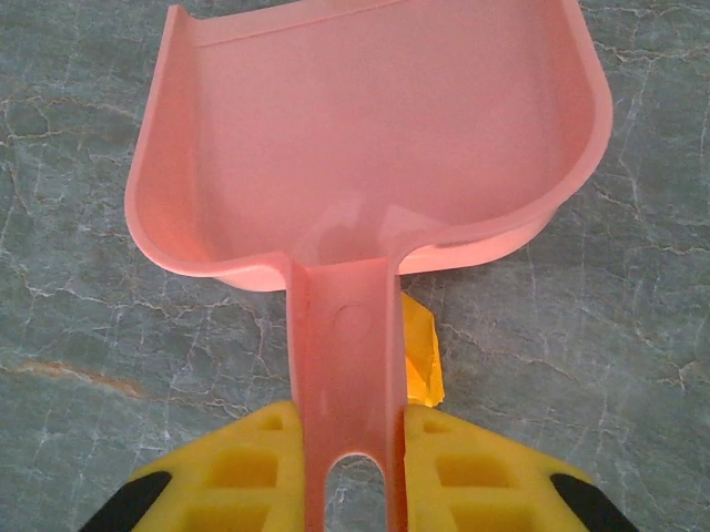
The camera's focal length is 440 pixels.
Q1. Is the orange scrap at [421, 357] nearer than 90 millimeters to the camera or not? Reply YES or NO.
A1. NO

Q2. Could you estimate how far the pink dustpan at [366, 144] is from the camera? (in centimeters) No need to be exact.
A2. 15 centimeters

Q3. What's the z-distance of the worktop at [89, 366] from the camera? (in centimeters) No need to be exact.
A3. 17 centimeters

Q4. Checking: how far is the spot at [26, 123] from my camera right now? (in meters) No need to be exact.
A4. 0.19 meters

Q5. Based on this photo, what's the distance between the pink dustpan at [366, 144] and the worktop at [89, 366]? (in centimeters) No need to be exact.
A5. 14 centimeters

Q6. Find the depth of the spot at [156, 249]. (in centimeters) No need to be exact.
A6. 12 centimeters

